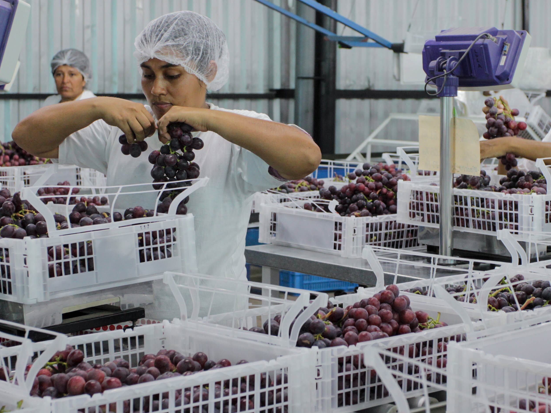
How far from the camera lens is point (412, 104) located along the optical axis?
8.36m

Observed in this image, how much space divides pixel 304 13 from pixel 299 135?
5.45 meters

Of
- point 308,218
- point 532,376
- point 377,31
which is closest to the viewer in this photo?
point 532,376

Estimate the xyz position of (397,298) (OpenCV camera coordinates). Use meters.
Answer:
(0.23, 0.17, 1.59)

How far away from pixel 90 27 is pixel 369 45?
2.34m

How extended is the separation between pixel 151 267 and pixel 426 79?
1030mm

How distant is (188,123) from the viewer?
1.99 meters

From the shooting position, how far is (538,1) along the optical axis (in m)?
8.65

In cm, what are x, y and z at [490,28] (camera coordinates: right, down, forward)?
(63, -52, 246)

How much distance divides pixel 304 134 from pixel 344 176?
1955 millimetres

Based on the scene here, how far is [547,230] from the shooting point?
2.57 meters

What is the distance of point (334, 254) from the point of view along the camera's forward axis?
112 inches

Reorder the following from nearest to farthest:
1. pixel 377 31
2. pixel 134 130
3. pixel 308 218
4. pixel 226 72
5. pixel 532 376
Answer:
pixel 532 376, pixel 134 130, pixel 226 72, pixel 308 218, pixel 377 31

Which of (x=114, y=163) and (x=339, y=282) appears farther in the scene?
(x=339, y=282)

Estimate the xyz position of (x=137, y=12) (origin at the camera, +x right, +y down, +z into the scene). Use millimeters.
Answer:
(-1136, -1599, 6948)

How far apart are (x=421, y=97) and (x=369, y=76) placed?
676mm

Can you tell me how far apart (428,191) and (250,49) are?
5045 mm

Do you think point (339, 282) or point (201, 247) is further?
point (339, 282)

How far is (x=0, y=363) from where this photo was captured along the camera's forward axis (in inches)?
56.2

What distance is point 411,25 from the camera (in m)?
7.54

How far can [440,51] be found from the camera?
2456 mm

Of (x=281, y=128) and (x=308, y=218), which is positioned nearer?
(x=281, y=128)

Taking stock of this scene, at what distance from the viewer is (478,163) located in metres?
2.42
